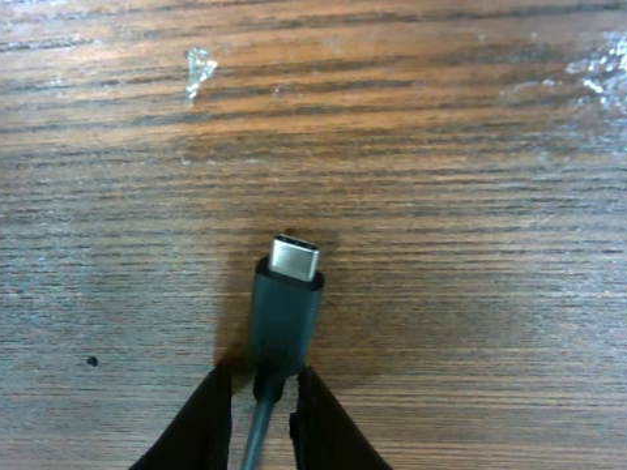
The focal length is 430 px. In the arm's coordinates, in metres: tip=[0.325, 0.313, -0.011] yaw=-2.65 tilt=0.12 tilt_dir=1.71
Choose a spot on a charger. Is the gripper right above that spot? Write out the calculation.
Charger: pixel (286, 307)
Where the gripper would land: (264, 389)
Gap right in the image ≈ 0.004 m
Gap up in the image ≈ 0.025 m
Image right, in the arm's axes = (cos(yaw), sin(yaw)) = (cos(-2.65), sin(-2.65)) = (-0.882, -0.472)
Image up, in the arm's axes = (-sin(yaw), cos(yaw)) = (0.472, -0.882)
Move = gap right * image right + gap up * image up = 0.004 * (-0.882, -0.472) + 0.025 * (0.472, -0.882) = (0.008, -0.024) m
Goal = tip + move = (0.325, 0.313) + (0.008, -0.024) = (0.333, 0.289) m
Distance to move = sqrt(0.008^2 + (-0.024)^2) = 0.025 m
Lined up (within 0.02 m)? 0.025 >= 0.02, so no
